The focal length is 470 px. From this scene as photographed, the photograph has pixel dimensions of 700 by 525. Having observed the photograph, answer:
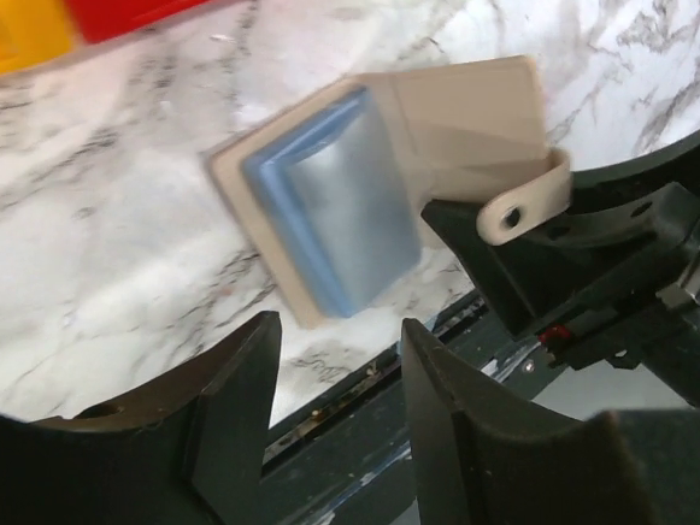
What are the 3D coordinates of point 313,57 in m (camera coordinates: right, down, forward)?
(-0.016, -0.089, 0.205)

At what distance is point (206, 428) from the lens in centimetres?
7.8

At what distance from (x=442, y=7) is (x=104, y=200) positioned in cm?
17.9

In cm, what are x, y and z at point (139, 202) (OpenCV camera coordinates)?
(-8.3, -2.3, 18.7)

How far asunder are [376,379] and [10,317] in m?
0.205

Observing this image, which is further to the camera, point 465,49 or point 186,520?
point 465,49

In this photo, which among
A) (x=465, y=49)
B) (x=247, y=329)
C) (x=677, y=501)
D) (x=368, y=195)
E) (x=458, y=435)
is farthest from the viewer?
(x=465, y=49)

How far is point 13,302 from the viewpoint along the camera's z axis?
17.5cm

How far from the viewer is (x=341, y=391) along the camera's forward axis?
11.61 inches

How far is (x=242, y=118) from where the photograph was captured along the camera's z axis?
0.647 ft

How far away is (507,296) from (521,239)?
0.117 ft

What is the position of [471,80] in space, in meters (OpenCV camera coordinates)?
(0.047, -0.070, 0.182)

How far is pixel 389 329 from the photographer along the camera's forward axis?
28.7 cm

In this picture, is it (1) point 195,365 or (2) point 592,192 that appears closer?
(1) point 195,365

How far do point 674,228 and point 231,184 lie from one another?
0.164 metres

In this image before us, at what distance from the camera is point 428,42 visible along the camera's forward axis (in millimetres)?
233

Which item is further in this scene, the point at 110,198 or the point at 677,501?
the point at 110,198

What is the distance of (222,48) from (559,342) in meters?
0.185

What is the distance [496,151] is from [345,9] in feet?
0.296

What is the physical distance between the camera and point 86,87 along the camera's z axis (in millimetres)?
165

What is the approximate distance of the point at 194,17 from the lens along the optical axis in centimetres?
17.5

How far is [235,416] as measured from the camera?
0.095 meters

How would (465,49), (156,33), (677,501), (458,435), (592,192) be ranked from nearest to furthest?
(677,501) → (458,435) → (156,33) → (592,192) → (465,49)
